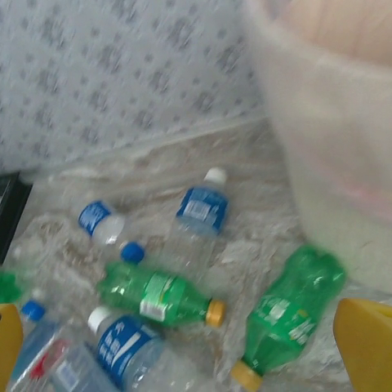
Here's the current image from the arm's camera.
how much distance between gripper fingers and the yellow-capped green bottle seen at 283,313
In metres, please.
0.255
